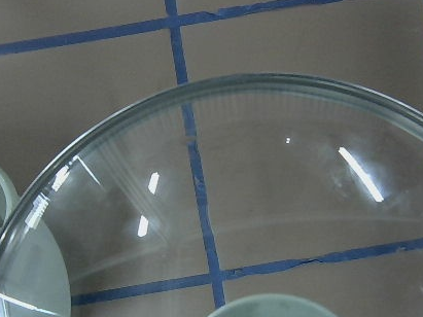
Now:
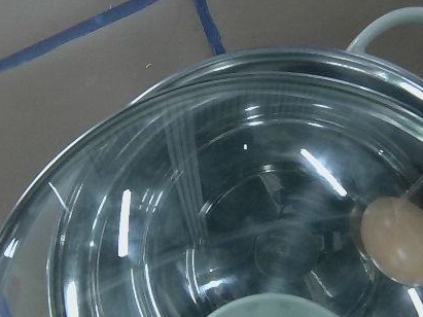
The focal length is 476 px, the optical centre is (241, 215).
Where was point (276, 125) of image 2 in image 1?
out of view
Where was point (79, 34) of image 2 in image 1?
out of view
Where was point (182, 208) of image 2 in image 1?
out of view
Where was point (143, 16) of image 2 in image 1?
out of view
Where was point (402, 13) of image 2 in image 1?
out of view
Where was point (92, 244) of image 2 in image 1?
out of view
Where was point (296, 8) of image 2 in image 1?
out of view
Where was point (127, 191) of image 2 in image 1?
out of view
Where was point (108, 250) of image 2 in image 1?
out of view
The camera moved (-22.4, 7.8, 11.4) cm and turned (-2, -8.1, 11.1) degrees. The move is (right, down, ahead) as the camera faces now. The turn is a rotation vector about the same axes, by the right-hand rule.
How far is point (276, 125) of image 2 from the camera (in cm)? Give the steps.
Match in image 1: out of view, so can't triangulate
Depth by eye ≈ 22.7 cm
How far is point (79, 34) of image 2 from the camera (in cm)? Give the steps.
Match in image 1: out of view, so can't triangulate
Depth by eye ≈ 36.5 cm
